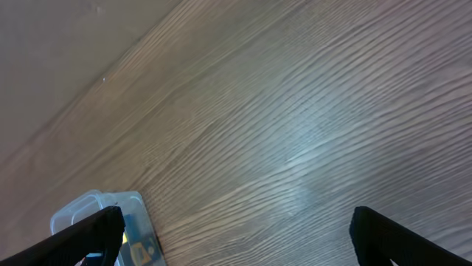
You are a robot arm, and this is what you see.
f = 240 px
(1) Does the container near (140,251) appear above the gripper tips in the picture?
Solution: no
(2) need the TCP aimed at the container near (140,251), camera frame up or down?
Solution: down
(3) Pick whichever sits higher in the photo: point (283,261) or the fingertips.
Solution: the fingertips
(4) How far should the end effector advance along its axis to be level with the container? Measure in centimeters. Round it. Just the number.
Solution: 21
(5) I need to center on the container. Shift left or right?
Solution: left
